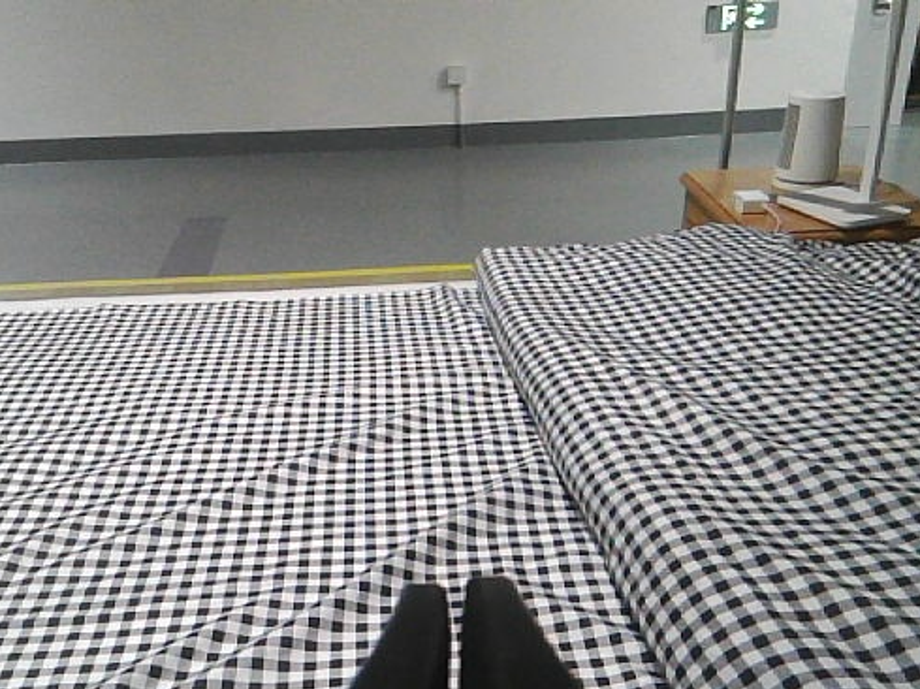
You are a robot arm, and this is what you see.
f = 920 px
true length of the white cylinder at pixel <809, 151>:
0.18 meters.
